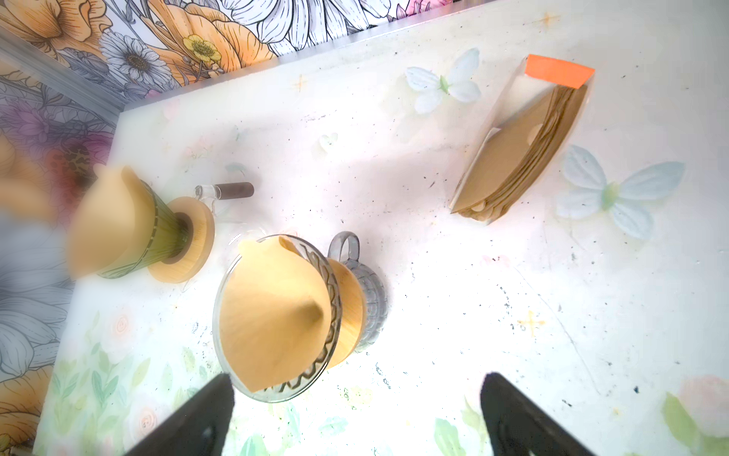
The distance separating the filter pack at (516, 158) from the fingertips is 0.253 meters.
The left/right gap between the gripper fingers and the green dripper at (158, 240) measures 0.192 meters left.
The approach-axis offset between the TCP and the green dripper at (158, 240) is 0.163 meters.
